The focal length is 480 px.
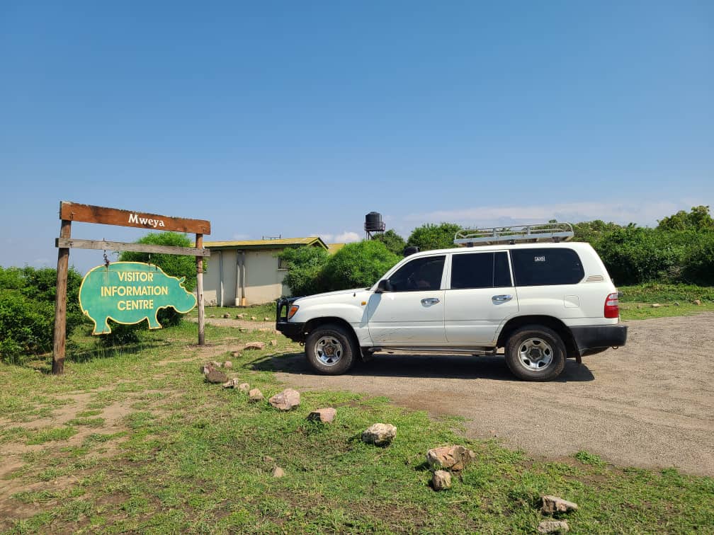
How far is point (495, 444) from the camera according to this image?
4.52 meters

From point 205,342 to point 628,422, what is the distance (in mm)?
9656

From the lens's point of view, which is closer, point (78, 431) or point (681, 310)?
point (78, 431)

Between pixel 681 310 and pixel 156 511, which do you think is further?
pixel 681 310

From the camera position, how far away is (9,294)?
990cm

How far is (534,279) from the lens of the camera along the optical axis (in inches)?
285

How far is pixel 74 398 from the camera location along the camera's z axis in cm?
678

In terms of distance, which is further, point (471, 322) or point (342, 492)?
point (471, 322)

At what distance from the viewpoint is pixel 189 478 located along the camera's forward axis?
13.1ft

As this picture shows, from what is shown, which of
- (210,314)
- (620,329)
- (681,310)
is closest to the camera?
(620,329)

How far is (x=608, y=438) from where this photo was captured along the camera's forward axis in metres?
4.68

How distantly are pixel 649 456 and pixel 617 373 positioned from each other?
367 centimetres

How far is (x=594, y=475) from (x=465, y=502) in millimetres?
1214

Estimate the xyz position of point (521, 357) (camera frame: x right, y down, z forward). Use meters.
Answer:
(2.46, 1.35, 7.12)

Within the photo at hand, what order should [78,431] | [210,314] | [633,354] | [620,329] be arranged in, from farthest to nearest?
[210,314]
[633,354]
[620,329]
[78,431]

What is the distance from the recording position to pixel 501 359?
8906 mm

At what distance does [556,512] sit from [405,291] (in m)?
4.74

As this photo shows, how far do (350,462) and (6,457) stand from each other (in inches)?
134

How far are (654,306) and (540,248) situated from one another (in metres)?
11.6

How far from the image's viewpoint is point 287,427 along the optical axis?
5004mm

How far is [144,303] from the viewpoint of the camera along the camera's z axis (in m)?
10.4

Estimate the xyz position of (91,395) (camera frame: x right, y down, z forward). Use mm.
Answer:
(-3866, 1863, 6953)

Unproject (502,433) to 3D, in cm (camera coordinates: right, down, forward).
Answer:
(147, 168, 483)
